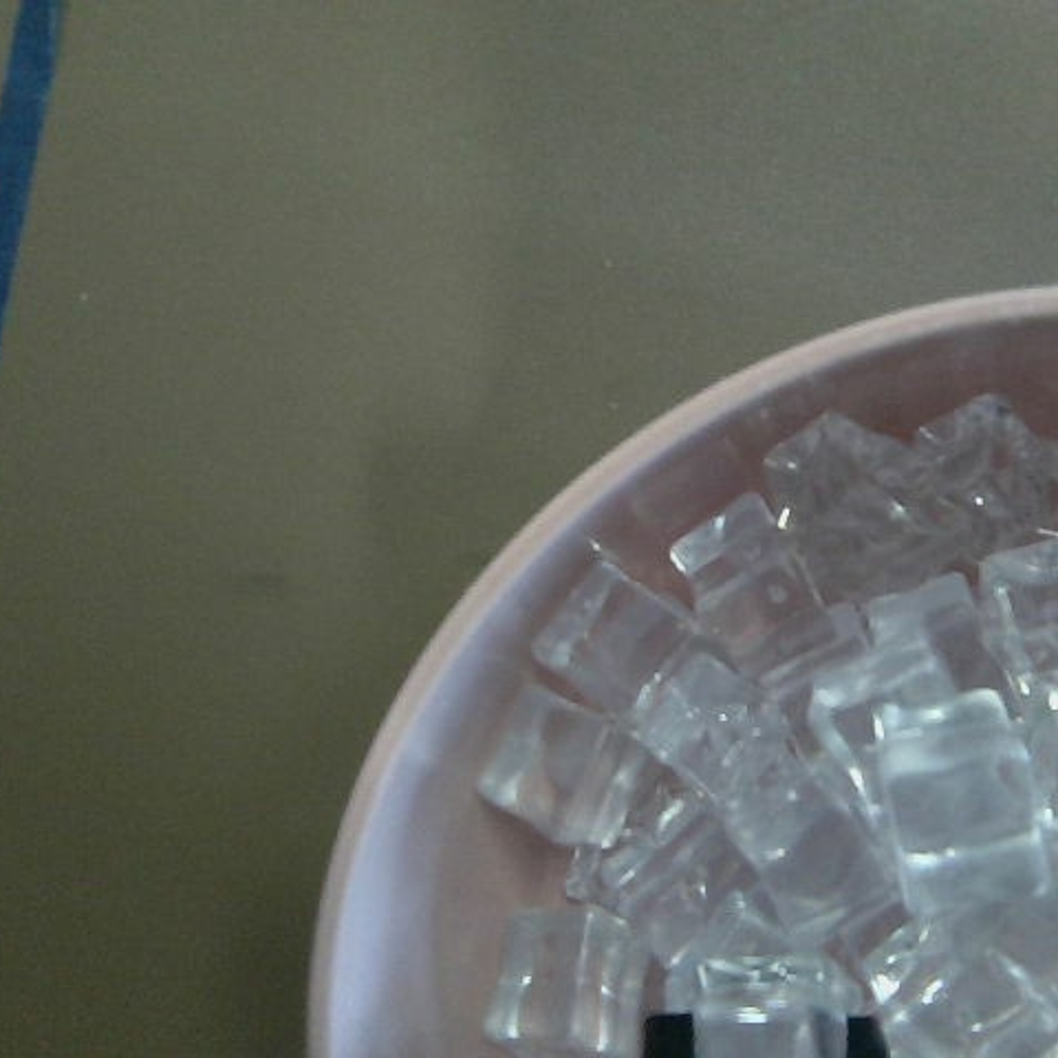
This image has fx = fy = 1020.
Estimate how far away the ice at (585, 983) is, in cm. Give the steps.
Real size: about 2.7 cm
Opposite edges: (497, 983), (642, 983)
Size in the image = 642 - 497 = 145 px
Depth = focal length * real size / size in the image = 1020 * 2.7 / 145 = 19.0 cm
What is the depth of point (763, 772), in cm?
17.1
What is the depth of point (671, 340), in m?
0.219
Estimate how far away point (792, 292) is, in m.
0.219
